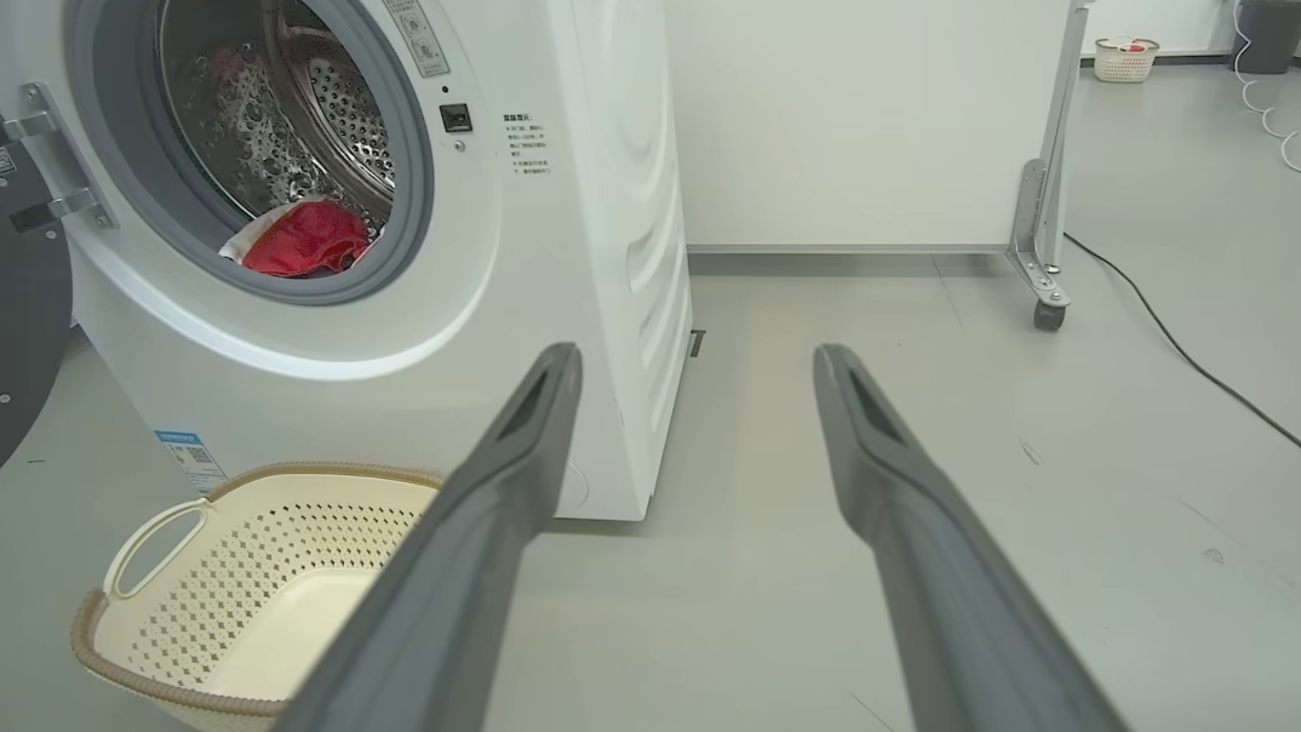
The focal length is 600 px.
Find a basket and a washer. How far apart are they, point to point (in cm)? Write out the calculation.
Basket: at (208, 639), depth ~ 55.9 cm
Washer: at (230, 45), depth ~ 62.9 cm
Difference in the image plane ~ 60.4 cm
Depth difference = 62.9 - 55.9 = 7.0 cm
Distance = sqrt(difference in the image plane**2 + depth difference**2) = sqrt(60.4**2 + 7.0**2) = 60.8 cm
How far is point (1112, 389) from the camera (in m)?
0.85
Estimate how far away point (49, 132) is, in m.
0.51
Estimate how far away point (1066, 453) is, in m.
0.75
